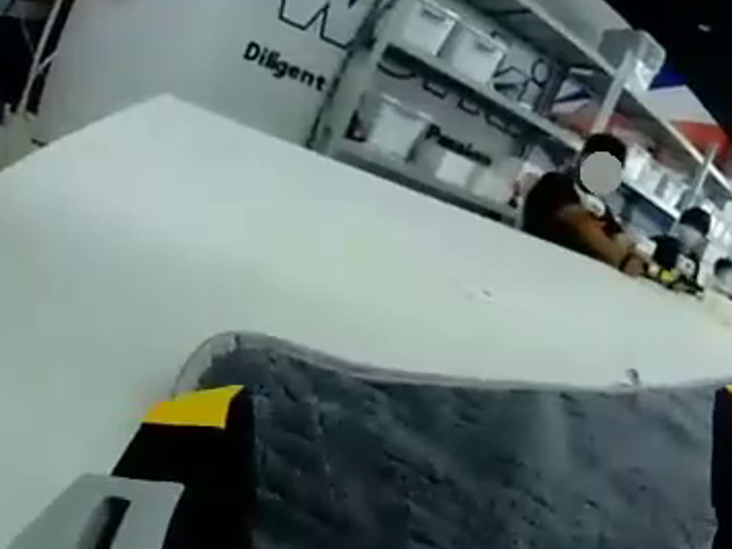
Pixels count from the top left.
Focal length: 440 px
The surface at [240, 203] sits 17 inches from the camera.
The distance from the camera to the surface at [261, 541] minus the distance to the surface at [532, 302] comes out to -16 inches.
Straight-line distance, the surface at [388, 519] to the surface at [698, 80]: 186 inches.
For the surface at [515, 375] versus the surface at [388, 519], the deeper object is the surface at [515, 375].
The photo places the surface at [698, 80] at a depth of 119 inches.
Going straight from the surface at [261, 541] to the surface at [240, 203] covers 14 inches.
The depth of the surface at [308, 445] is 7 inches.
